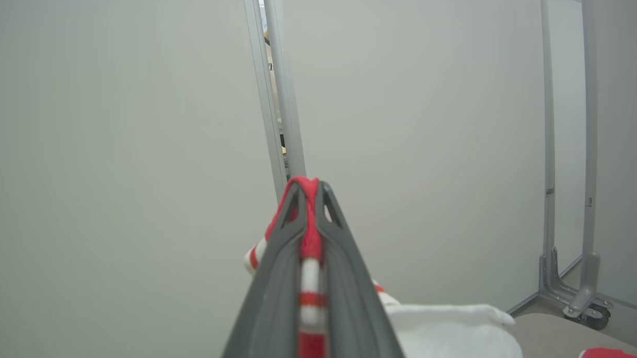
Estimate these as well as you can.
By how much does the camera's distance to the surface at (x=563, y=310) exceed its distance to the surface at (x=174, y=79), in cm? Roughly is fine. 45 cm
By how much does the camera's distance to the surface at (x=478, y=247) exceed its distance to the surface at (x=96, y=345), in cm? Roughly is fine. 36 cm
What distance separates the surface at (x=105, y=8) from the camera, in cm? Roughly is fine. 39 cm
